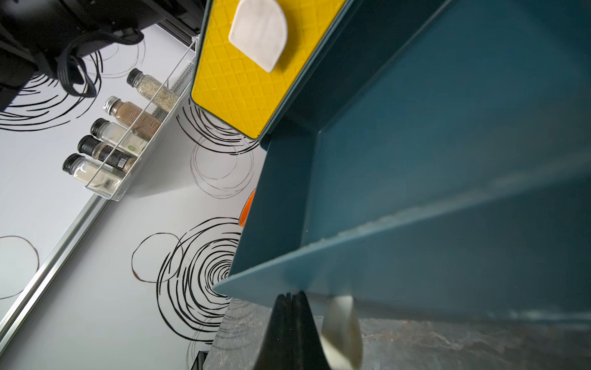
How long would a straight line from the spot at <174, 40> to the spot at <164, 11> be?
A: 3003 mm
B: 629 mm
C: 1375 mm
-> B
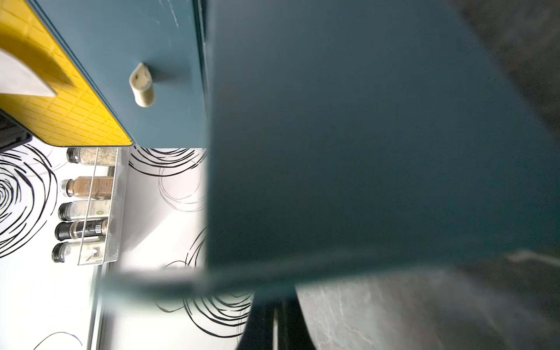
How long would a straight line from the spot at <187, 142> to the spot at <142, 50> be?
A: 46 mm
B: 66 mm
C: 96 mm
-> C
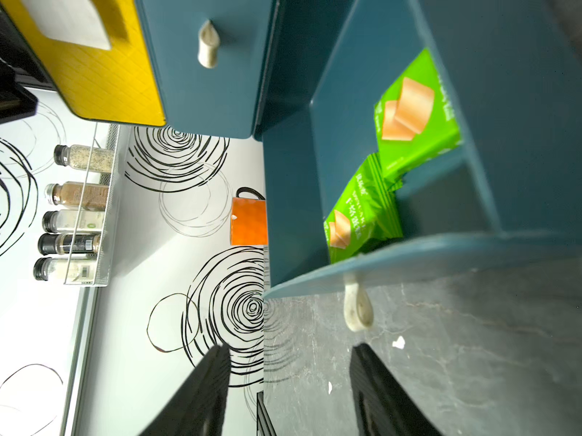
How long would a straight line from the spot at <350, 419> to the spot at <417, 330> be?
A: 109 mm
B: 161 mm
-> A
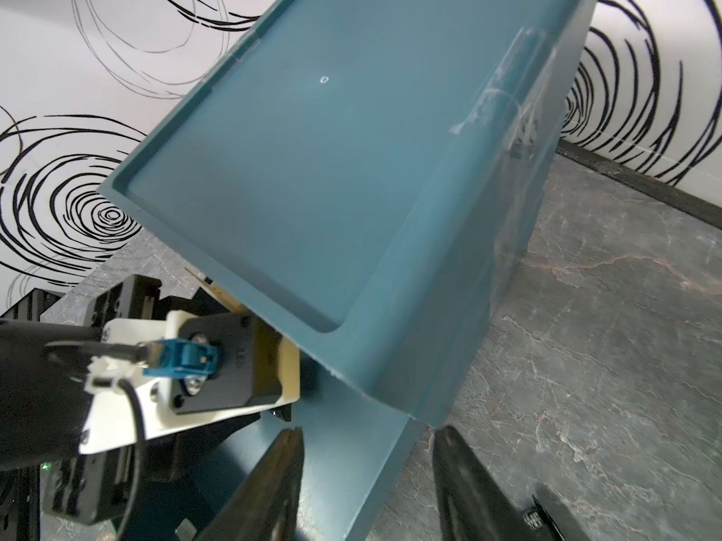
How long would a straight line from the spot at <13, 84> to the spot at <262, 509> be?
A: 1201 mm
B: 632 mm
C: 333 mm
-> B
